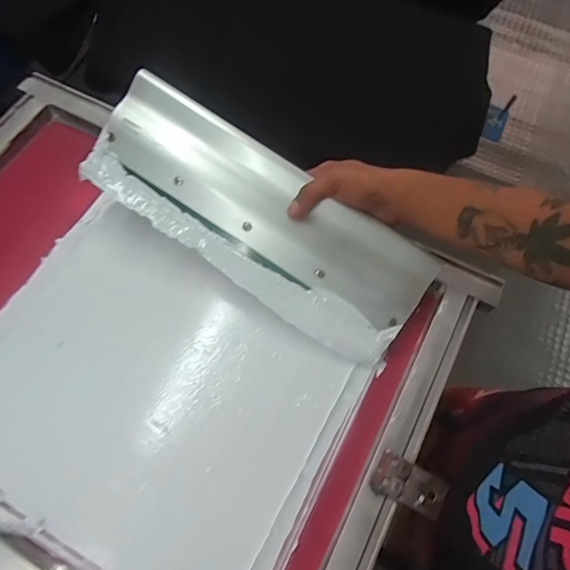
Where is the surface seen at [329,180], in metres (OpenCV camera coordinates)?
(0.046, -0.109, 0.473)

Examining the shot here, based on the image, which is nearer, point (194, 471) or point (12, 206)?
point (194, 471)

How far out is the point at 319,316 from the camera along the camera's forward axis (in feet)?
1.673

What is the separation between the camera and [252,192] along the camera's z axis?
506 mm

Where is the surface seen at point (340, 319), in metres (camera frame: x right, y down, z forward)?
(0.063, 0.039, 0.508)

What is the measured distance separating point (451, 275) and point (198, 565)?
0.420 m

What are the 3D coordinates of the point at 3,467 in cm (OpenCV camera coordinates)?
(-29.9, 19.3, 48.0)

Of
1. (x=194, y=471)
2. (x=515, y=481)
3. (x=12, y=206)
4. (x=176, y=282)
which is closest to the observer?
(x=515, y=481)

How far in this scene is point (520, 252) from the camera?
43.0cm

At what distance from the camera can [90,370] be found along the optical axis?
1.735 feet

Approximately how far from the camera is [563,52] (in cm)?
199.2

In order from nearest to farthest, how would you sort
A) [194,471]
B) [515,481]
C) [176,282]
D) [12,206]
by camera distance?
[515,481]
[194,471]
[176,282]
[12,206]

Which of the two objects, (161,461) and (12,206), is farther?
(12,206)

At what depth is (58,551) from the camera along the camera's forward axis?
1.460 feet

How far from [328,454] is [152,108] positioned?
1.423 feet

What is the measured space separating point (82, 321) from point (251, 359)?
213 millimetres

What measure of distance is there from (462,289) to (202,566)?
0.412 metres

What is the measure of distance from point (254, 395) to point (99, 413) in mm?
175

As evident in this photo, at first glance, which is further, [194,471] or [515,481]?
[194,471]

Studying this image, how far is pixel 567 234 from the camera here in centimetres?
40.1

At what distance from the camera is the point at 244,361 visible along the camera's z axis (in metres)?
0.525

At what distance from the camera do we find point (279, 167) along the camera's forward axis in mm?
501

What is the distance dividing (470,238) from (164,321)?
360 millimetres
